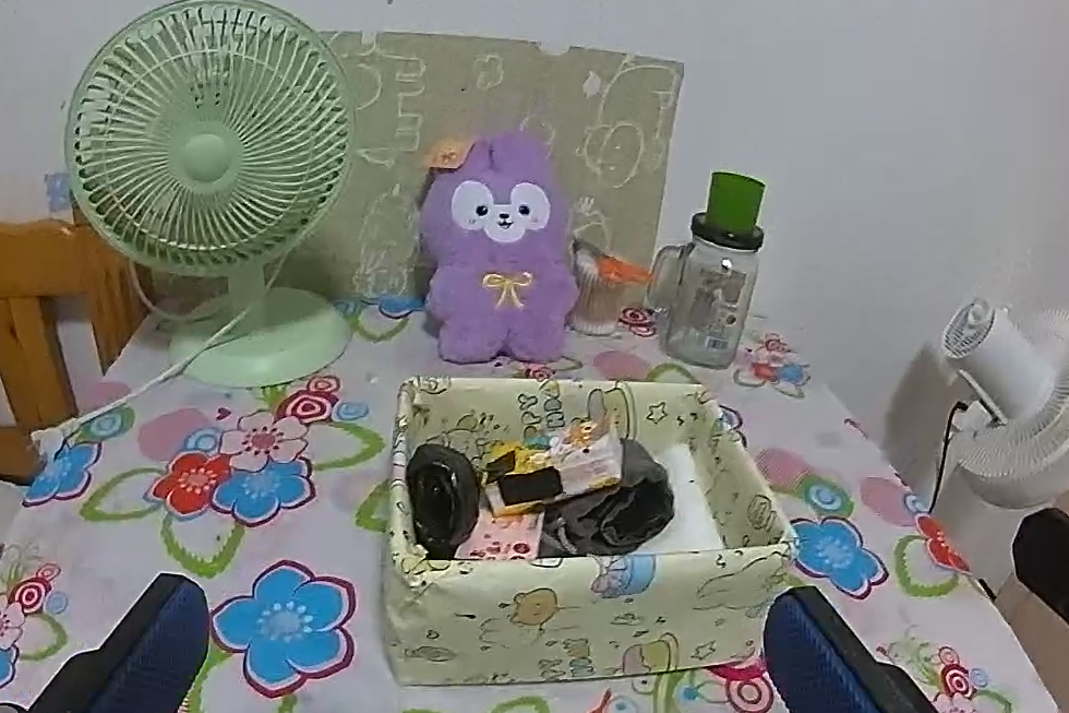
If a cloth were dragged sideways across the view toward the left, which would be the final one it met, the green fan or the purple plush?
the green fan
First claim: the purple plush is not nearer the camera than the green fan. Second claim: the green fan is not nearer the camera than the purple plush. Which is accurate, the second claim or the first claim?
the first claim
Sorting items by how far they are from the camera, farthest first, does the green fan come after the purple plush?
yes
To shove the green fan toward the middle of the image, which side of it do you press on, right or left?
left
Moving your eyes downward from the top of the picture, which do you hit first: the green fan or the purple plush?
the green fan
